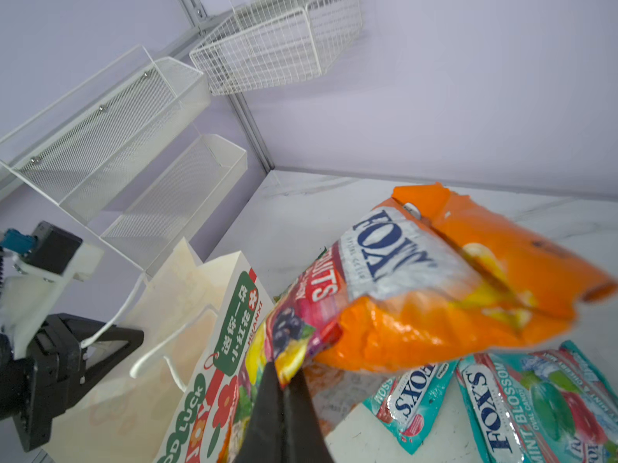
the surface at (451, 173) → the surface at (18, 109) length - 0.808 metres
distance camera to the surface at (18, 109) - 0.365 metres
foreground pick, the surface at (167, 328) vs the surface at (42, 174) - the surface at (167, 328)
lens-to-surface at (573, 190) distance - 0.516 metres
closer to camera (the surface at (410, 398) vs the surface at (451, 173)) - the surface at (410, 398)
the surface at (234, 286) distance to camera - 0.280 metres
